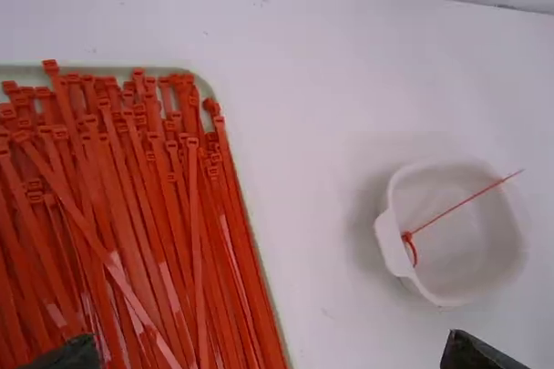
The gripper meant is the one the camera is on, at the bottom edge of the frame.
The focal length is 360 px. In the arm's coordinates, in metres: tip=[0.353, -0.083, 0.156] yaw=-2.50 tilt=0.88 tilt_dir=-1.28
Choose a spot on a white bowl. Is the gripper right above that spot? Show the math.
White bowl: pixel (390, 247)
Where the gripper would land: (176, 352)
Offset right in the image ~ 0.175 m
Offset up in the image ~ 0.085 m
Image right, in the arm's axes = (cos(yaw), sin(yaw)) = (cos(-2.50), sin(-2.50)) = (-0.801, -0.598)
Image up, in the arm's axes = (-sin(yaw), cos(yaw)) = (0.598, -0.801)
Move = offset right * image right + offset up * image up = 0.175 * (-0.801, -0.598) + 0.085 * (0.598, -0.801) = (-0.089, -0.173) m
Goal = tip + move = (0.353, -0.083) + (-0.089, -0.173) = (0.264, -0.256) m
Length of the move = sqrt((-0.089)**2 + (-0.173)**2) = 0.195 m
Lined up (within 0.02 m)? 0.195 >= 0.02, so no
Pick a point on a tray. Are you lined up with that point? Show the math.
Tray: pixel (207, 87)
Where the gripper would land: (176, 352)
Offset right in the image ~ 0.008 m
Offset up in the image ~ 0.225 m
Image right, in the arm's axes = (cos(yaw), sin(yaw)) = (cos(-2.50), sin(-2.50)) = (-0.801, -0.598)
Image up, in the arm's axes = (-sin(yaw), cos(yaw)) = (0.598, -0.801)
Move = offset right * image right + offset up * image up = 0.008 * (-0.801, -0.598) + 0.225 * (0.598, -0.801) = (0.128, -0.185) m
Goal = tip + move = (0.353, -0.083) + (0.128, -0.185) = (0.481, -0.268) m
Length of the move = sqrt(0.128**2 + (-0.185)**2) = 0.225 m
Lined up (within 0.02 m)? 0.225 >= 0.02, so no
